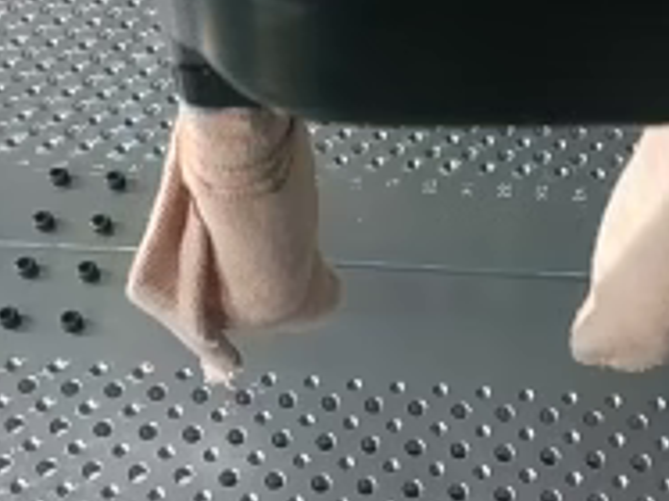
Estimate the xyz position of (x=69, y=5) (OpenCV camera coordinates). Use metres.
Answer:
(-0.163, -0.151, 0.681)

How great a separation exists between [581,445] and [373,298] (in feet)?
0.403

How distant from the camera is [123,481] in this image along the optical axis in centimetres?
48.4

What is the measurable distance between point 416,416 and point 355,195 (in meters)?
0.136

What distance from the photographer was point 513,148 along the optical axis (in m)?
0.593

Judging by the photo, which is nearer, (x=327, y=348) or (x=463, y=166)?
(x=327, y=348)

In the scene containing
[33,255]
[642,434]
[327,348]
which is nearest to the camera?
[642,434]

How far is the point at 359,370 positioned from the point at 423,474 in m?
0.060

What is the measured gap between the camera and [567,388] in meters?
0.500

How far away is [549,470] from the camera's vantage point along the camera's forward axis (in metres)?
0.476

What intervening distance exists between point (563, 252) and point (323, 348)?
0.133 metres

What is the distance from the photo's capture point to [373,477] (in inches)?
18.81

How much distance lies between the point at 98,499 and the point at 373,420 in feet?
0.407

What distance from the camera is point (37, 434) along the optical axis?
0.500 m

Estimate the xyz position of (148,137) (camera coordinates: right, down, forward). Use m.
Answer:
(-0.103, -0.063, 0.610)

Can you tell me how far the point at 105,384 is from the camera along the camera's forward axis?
513 mm

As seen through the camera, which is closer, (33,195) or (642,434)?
(642,434)

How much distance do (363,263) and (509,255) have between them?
2.94 inches

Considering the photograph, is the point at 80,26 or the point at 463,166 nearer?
the point at 463,166

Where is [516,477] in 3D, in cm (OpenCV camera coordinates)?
(8.0, 10.0, 47.5)

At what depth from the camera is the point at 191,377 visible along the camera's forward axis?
514 millimetres

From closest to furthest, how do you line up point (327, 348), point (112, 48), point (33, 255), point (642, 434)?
1. point (642, 434)
2. point (327, 348)
3. point (33, 255)
4. point (112, 48)

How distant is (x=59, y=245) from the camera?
56.4cm
